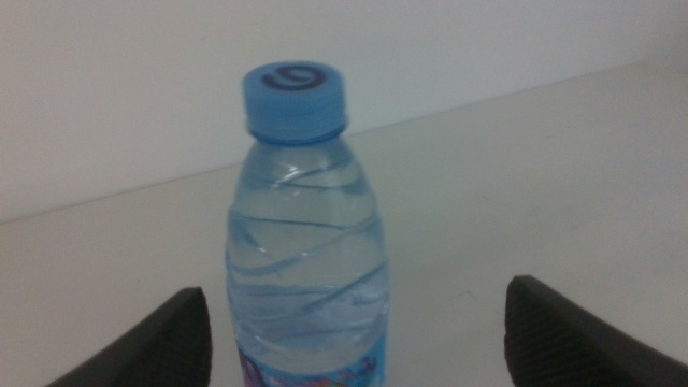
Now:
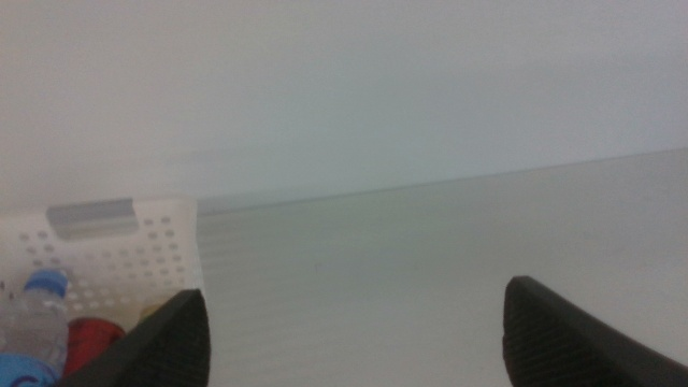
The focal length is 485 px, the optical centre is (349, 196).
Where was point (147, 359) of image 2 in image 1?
on the gripper
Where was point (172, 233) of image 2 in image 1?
out of view
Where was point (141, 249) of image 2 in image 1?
out of view
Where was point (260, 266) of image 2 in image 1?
out of view
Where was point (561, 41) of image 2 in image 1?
out of view
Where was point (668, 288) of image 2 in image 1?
[572, 248]
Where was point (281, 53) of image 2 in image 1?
out of view
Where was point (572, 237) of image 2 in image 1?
[420, 201]
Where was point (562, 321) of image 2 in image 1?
on the gripper
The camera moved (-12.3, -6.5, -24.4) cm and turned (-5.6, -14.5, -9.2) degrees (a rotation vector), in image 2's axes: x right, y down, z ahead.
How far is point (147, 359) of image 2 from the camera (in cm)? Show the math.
Match in image 1: it moves with the camera, so can't triangulate
Depth by eye ≈ 8.5 cm
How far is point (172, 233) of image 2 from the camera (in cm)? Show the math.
Match in image 1: out of view, so can't triangulate
Depth by eye ≈ 45.1 cm
